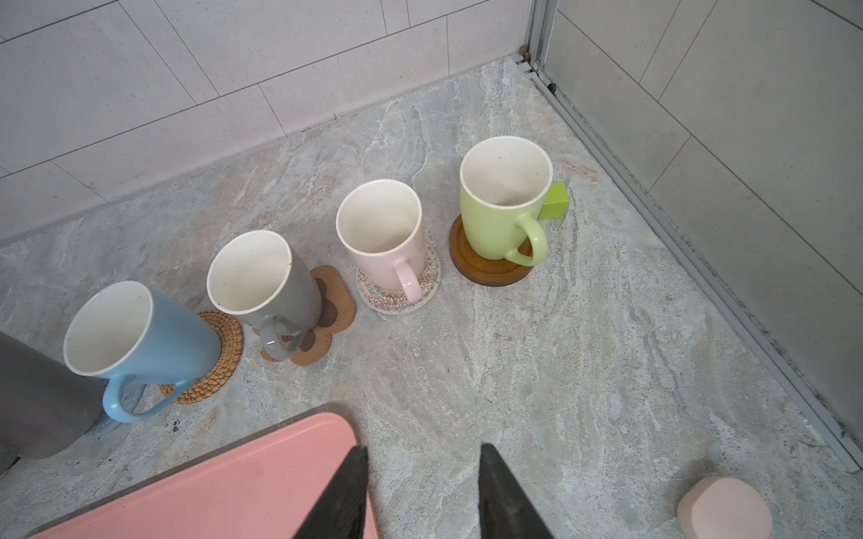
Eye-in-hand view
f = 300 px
Input: Which is the closer one to the gripper tips, the rattan coaster @ [231, 353] or the cream woven coaster @ [389, 300]?
(A) the cream woven coaster
(B) the rattan coaster
Output: (A) the cream woven coaster
Input: Measure the gap from the fingertips to the pink mug @ [380, 233].
(A) 26.6 centimetres
(B) 49.2 centimetres
Output: (A) 26.6 centimetres
Input: How would the gripper need to translate, in its own coordinates, for its tips to touch the green mug @ [506, 196]?
(A) right: 9.6 centimetres, up: 2.0 centimetres, forward: 28.6 centimetres
(B) right: 9.6 centimetres, down: 2.0 centimetres, forward: 28.6 centimetres
(C) left: 9.6 centimetres, down: 2.0 centimetres, forward: 28.6 centimetres
(D) left: 9.6 centimetres, up: 2.0 centimetres, forward: 28.6 centimetres
Output: (A) right: 9.6 centimetres, up: 2.0 centimetres, forward: 28.6 centimetres
Input: Compute the distance along the gripper's forward axis from the finger tips to the grey mug @ [261, 280].
(A) 22.9 centimetres
(B) 81.0 centimetres
(C) 12.2 centimetres
(D) 43.0 centimetres
Output: (A) 22.9 centimetres
Input: What's the approach distance from the fingertips to the wooden coaster @ [490, 273]?
(A) 26.0 centimetres
(B) 15.9 centimetres
Output: (A) 26.0 centimetres
Input: sideways move needed to align with the paw coaster @ [333, 307]?
(A) left: 10.5 centimetres
(B) right: 10.5 centimetres
Output: (A) left: 10.5 centimetres
Input: Left or right of the claw is the wooden coaster @ [490, 273]?
(A) left
(B) right
Output: (B) right
